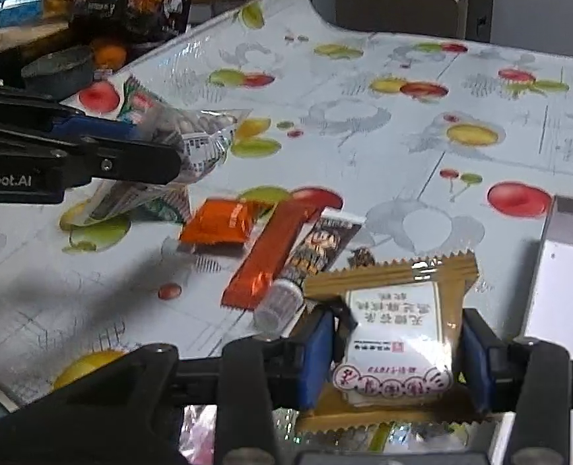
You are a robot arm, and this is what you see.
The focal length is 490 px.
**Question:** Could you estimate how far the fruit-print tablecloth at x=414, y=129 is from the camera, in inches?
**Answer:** 19.7 inches

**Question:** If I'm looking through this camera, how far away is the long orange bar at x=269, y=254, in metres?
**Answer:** 0.335 metres

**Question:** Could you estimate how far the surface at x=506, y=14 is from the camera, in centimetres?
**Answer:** 138.1 centimetres

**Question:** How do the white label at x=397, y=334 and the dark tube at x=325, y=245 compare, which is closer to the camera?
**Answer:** The white label

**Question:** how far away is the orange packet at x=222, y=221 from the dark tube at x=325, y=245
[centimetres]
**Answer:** 7.8 centimetres

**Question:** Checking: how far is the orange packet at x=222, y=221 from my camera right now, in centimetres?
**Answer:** 35.6 centimetres

